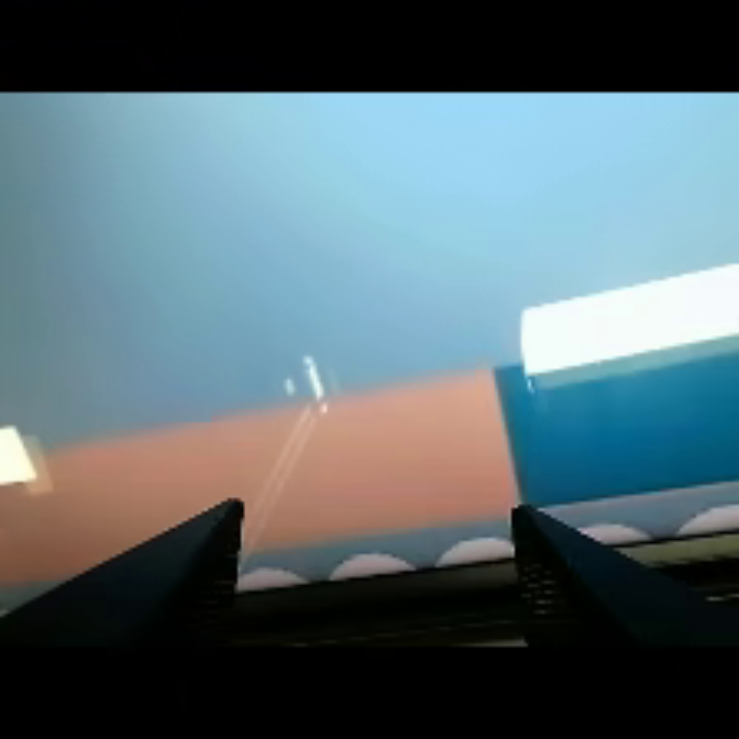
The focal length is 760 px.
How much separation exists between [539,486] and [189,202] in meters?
0.213

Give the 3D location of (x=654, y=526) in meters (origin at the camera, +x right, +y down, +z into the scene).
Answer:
(0.161, 0.056, 0.369)

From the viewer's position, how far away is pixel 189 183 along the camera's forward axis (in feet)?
1.089

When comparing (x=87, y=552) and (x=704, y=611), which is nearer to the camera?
(x=704, y=611)

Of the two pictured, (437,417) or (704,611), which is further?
(437,417)

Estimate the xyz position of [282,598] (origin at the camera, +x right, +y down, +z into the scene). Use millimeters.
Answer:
(-23, 104, 419)

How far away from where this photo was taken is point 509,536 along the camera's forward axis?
384mm

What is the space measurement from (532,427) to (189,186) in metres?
0.192

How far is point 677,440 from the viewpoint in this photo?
0.350m

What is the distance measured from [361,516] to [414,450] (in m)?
0.048

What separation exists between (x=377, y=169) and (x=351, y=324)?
0.229ft

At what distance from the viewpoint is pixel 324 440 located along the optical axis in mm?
377

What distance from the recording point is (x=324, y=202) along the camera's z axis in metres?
0.328

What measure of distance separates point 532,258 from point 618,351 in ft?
0.190

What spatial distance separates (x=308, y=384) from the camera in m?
0.365

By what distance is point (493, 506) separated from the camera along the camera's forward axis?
14.89 inches

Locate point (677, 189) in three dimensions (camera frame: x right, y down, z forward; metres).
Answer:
(0.143, -0.090, 0.307)

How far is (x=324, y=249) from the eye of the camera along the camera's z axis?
336mm

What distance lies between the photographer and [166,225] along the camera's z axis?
341 millimetres

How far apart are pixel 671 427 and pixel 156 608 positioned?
0.297m
